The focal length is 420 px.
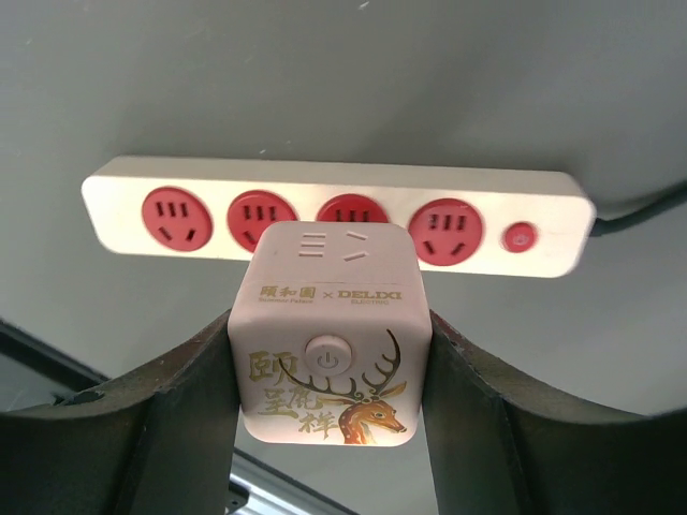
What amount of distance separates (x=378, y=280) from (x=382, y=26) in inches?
4.78

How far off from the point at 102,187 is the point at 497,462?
0.698 ft

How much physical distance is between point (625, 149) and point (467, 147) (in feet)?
0.247

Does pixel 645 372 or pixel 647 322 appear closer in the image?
pixel 647 322

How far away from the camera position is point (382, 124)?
0.206 metres

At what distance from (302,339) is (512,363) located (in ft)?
0.712

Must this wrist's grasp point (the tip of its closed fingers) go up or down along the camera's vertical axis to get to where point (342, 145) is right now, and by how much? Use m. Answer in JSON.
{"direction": "up", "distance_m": 0.079}

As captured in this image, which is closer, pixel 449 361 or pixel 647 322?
pixel 449 361

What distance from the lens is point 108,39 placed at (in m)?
0.196

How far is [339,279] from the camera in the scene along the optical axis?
130mm

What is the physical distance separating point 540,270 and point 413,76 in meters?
0.113

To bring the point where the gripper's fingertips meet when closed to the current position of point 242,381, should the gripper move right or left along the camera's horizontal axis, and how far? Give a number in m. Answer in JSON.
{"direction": "left", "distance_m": 0.026}

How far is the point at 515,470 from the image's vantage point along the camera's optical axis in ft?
0.215

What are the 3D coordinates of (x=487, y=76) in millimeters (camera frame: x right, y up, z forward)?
(66, 84, 190)

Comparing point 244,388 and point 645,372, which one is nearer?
point 244,388

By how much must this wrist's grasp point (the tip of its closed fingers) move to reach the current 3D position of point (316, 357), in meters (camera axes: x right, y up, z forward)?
(-0.004, -0.007, -0.030)

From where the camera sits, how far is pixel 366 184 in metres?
0.199

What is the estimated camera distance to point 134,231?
22.1 cm

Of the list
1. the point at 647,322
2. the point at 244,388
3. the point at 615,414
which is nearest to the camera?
the point at 615,414

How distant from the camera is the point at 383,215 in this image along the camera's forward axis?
0.660ft

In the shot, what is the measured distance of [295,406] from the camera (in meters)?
0.128

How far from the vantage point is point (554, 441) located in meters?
0.054

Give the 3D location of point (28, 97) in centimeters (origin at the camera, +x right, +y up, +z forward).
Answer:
(-16.4, 8.5, 21.6)

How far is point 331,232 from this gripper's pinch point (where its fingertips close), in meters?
0.031

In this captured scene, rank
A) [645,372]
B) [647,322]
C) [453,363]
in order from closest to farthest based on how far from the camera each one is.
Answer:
[453,363] < [647,322] < [645,372]

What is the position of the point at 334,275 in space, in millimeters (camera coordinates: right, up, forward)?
(-3, -4, 131)

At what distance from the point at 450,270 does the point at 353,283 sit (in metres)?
0.102
